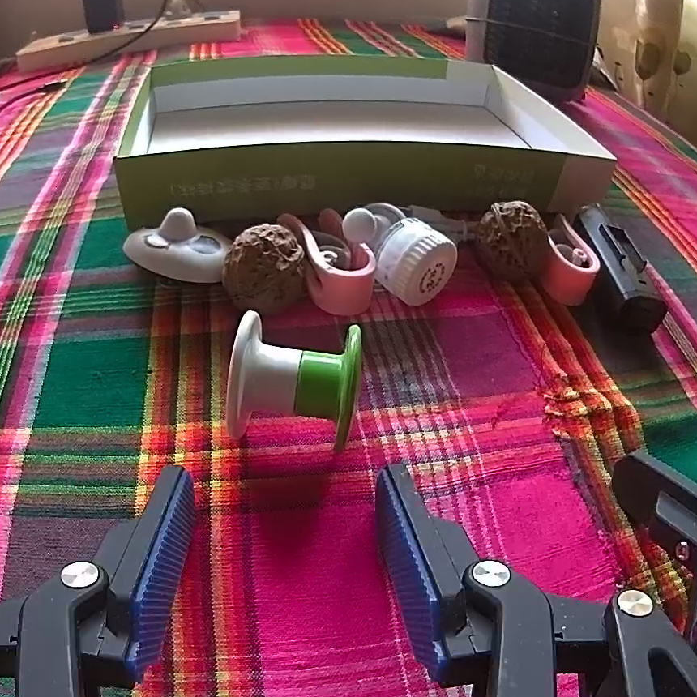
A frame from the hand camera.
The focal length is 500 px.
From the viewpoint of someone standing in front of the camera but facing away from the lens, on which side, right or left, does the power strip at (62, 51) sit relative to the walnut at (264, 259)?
left

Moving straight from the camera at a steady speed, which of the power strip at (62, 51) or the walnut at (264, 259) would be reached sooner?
the walnut

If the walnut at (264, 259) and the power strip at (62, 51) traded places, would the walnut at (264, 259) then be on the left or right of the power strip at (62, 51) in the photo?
left

